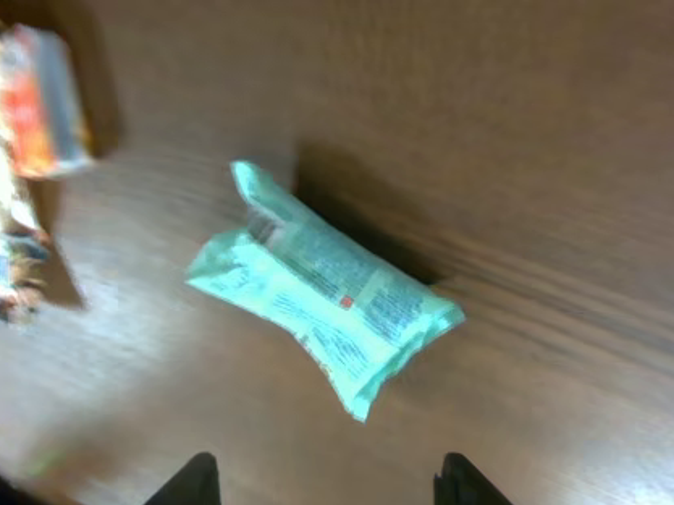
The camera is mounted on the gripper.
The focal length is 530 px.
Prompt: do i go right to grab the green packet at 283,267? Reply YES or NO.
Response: NO.

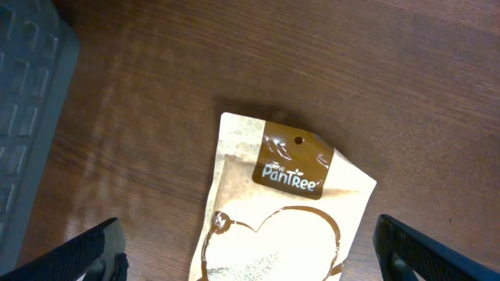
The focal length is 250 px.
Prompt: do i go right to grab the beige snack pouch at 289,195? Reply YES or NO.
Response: YES.

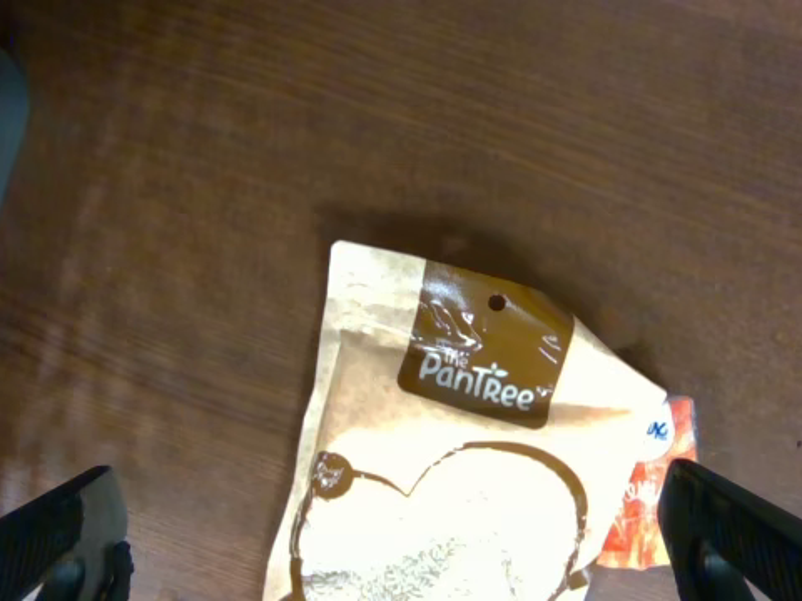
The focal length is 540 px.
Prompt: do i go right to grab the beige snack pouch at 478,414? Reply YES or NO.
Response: YES.

